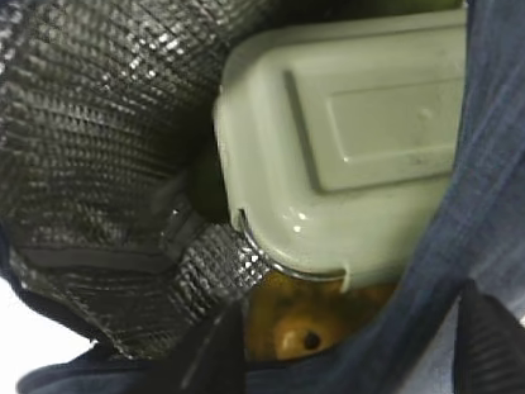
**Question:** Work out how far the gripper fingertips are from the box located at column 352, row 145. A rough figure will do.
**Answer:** 107 millimeters

